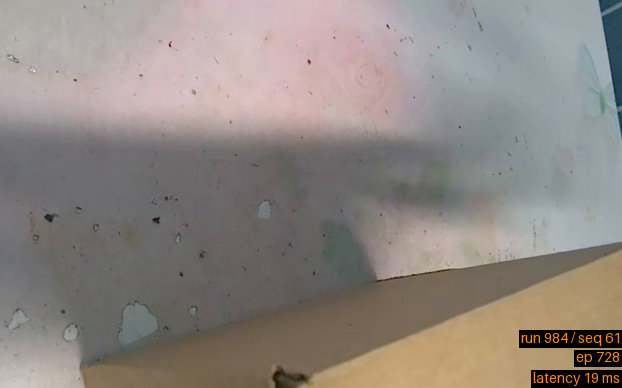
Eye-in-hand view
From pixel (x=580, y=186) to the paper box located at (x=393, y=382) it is 53 centimetres.
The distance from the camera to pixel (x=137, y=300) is 21 centimetres.
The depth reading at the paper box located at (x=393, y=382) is 11 centimetres.
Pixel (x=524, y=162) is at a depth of 50 centimetres.
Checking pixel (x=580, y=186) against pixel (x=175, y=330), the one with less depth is pixel (x=175, y=330).
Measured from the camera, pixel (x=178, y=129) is 25 centimetres away.
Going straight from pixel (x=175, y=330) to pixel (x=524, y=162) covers 39 centimetres.
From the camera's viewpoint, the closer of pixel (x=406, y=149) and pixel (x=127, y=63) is pixel (x=127, y=63).
